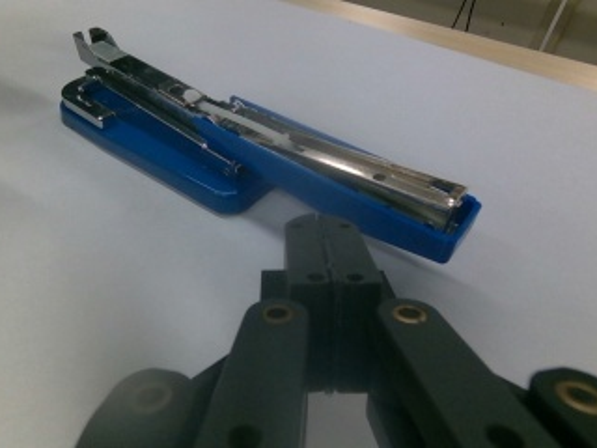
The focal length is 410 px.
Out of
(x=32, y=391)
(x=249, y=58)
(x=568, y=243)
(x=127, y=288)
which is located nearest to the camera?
(x=32, y=391)

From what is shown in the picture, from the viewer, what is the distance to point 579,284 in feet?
0.51

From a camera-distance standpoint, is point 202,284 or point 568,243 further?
point 568,243

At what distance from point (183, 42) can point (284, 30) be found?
7.8cm

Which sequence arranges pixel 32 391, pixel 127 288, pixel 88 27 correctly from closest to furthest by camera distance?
pixel 32 391 → pixel 127 288 → pixel 88 27

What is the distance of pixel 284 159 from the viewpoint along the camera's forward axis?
150 mm

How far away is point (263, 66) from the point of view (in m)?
0.27

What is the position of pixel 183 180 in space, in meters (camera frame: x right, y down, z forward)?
(-0.050, -0.019, 0.175)

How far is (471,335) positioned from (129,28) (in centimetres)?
31.7

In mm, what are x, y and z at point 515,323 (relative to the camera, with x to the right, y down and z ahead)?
(74, 34, 141)

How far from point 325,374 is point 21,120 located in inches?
9.05

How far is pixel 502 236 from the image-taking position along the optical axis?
0.17 meters

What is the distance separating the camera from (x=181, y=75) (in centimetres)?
25.9

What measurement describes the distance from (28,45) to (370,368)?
33.4 centimetres

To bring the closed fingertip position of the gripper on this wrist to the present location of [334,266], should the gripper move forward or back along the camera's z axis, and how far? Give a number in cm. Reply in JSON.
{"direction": "back", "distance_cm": 3.3}

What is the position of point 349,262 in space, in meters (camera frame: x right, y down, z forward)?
(0.010, 0.008, 0.081)

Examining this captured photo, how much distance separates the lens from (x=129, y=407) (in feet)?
0.16

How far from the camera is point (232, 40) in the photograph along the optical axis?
29.9cm

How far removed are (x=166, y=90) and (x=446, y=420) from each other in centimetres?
17.7

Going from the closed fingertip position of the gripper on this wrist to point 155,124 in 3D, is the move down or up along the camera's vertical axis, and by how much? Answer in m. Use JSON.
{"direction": "up", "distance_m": 0.053}

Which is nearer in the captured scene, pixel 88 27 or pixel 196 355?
pixel 196 355

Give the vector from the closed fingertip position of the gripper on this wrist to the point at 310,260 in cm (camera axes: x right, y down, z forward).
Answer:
(-0.2, 0.1, -3.1)

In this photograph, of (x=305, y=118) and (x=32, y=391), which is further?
(x=305, y=118)

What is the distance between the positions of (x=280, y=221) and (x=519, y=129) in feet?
0.49

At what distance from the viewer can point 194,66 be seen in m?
0.27

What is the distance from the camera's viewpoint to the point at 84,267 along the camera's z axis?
0.15 meters

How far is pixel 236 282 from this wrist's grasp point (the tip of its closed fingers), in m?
0.05
